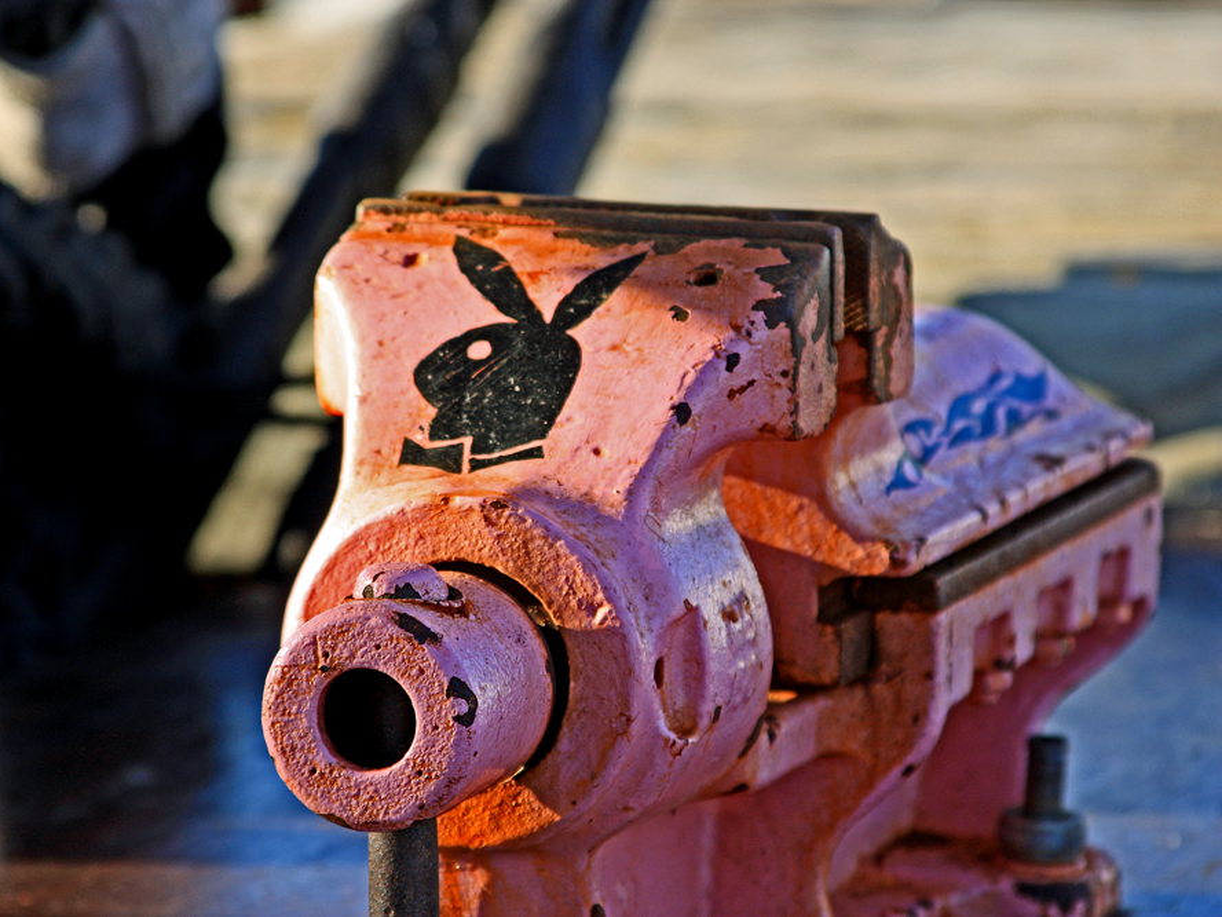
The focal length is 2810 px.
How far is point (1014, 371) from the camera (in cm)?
93.5
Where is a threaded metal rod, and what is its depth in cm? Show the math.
Location: (1045, 775)
Edge pixels: (1041, 815), (1049, 735)
Span in pixels = √((1049 − 1041)² + (815 − 735)²) = 80 px
Real span ≈ 2.6 cm
Distance = focal length × real span ÷ span in pixels = 2810 × 2.6 ÷ 80 = 91.3 cm
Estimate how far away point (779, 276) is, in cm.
75.4
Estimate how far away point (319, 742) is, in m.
0.69
